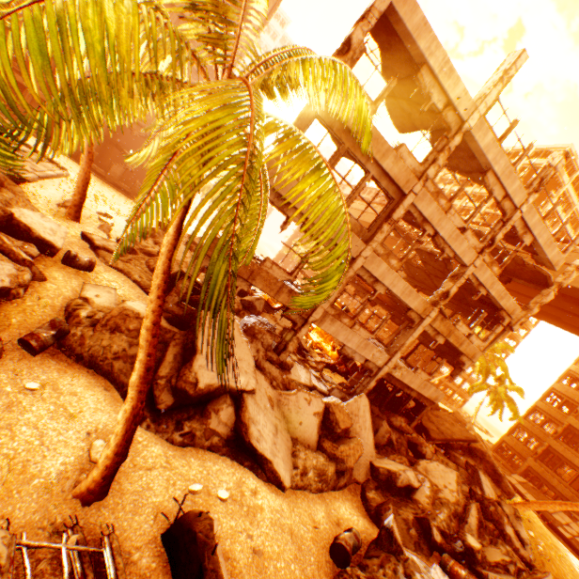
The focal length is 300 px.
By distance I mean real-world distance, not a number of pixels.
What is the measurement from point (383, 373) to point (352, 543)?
7713mm

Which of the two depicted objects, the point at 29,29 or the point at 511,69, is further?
the point at 511,69

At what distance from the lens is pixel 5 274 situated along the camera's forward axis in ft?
25.1

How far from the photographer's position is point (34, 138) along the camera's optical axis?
23.9 metres

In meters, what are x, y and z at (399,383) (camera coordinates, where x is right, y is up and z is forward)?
(5.58, -4.77, 15.27)

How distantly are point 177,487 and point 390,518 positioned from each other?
19.2ft

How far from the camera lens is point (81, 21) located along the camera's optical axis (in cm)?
272

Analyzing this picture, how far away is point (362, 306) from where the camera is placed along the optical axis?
41.8 ft

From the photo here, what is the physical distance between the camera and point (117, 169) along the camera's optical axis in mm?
27238

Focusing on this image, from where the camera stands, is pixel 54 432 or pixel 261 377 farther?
pixel 261 377

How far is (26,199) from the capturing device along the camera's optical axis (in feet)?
39.0

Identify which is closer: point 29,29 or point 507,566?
point 29,29

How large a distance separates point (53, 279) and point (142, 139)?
32912mm

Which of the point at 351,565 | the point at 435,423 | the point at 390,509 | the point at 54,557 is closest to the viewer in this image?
the point at 54,557

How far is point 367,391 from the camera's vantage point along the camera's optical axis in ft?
47.4

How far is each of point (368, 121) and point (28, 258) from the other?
9611 millimetres

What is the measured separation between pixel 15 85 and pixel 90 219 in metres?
14.7

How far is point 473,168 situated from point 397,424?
12170 millimetres

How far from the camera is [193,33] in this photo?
14.2 feet

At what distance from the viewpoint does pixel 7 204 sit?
10.3m

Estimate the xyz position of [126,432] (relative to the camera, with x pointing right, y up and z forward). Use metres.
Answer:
(-2.70, -2.37, 4.97)

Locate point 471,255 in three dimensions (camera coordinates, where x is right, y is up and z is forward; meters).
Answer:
(8.05, 1.52, 13.38)

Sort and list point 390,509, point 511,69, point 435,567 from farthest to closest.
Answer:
point 511,69
point 390,509
point 435,567
